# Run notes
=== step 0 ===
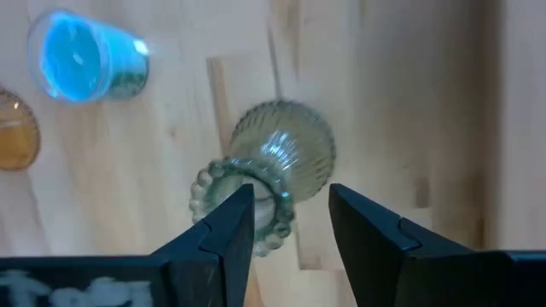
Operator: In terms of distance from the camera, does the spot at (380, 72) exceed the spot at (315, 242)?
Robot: nope
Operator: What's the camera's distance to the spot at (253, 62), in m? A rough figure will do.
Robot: The camera is 0.18 m from the spot at (253, 62).
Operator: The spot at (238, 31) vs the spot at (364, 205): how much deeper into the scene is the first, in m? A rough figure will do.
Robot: Estimated 0.09 m.
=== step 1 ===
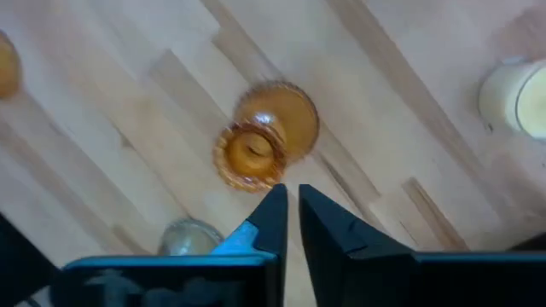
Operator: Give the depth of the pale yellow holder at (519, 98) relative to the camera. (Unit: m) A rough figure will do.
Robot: Looks like 0.16 m.
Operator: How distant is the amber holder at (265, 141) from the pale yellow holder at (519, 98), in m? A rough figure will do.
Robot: Roughly 0.15 m.
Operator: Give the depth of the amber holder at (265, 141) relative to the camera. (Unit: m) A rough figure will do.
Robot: Somewhere near 0.14 m.
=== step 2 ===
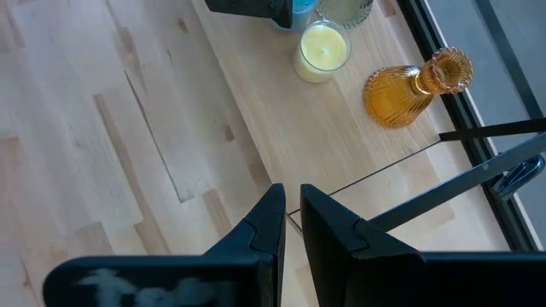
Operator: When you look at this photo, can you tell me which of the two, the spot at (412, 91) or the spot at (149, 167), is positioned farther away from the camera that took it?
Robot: The spot at (149, 167) is the more distant one.
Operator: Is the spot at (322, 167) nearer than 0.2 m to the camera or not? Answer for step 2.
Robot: nope
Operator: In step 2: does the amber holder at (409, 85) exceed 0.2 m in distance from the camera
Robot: yep
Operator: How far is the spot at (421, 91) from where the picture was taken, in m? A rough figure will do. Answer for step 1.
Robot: The depth is 0.20 m.
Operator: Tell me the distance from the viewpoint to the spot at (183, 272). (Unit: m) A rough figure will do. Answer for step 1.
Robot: Approximately 0.03 m.
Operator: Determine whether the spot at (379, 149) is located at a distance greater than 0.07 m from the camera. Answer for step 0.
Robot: yep
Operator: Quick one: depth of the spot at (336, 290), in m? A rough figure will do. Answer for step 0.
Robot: I'd say 0.20 m.
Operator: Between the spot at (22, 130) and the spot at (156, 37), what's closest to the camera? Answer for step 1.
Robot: The spot at (156, 37) is closer.
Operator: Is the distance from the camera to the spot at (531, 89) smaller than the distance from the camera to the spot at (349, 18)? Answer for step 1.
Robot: yep
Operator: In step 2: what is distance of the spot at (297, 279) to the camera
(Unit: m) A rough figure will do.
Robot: It's 0.33 m away.
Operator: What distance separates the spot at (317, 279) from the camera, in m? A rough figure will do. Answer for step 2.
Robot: The camera is 0.08 m from the spot at (317, 279).
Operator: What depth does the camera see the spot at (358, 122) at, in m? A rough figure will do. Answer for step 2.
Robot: That's 0.30 m.
